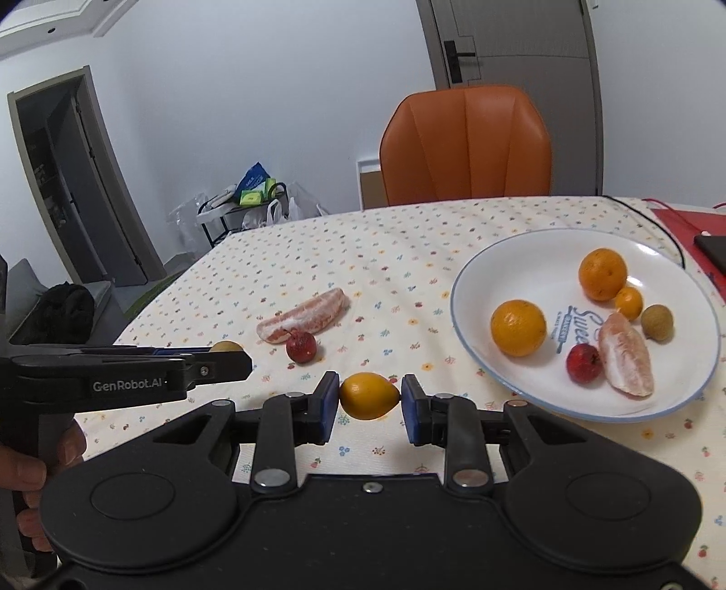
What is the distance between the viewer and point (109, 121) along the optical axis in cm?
180.7

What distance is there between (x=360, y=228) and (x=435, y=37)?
1518 mm

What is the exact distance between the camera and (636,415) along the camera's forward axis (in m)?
0.122

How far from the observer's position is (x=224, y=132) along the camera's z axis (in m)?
1.874

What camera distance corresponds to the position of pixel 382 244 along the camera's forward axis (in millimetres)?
412

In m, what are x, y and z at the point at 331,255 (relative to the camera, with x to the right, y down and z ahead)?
(-0.052, -0.055, 0.421)

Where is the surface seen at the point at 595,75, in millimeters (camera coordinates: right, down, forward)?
(1146, -1150, 1163)

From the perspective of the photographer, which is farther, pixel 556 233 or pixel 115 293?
pixel 115 293

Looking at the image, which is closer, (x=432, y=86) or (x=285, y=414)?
(x=285, y=414)

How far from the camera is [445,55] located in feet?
4.449

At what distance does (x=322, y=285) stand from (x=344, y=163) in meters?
1.697

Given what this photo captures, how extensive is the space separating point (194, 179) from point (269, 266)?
7.287 feet

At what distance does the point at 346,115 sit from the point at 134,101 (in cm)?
177.6

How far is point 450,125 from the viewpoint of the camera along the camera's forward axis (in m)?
0.857

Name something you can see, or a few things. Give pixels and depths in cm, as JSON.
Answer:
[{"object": "red fruit", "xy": [584, 361], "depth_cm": 17.4}, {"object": "white plate", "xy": [512, 253], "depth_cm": 27.7}, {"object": "small yellow-orange fruit", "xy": [369, 395], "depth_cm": 12.8}]

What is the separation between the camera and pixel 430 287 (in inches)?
12.32

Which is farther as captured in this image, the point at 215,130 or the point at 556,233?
the point at 215,130

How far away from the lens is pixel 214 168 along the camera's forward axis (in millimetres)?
2051
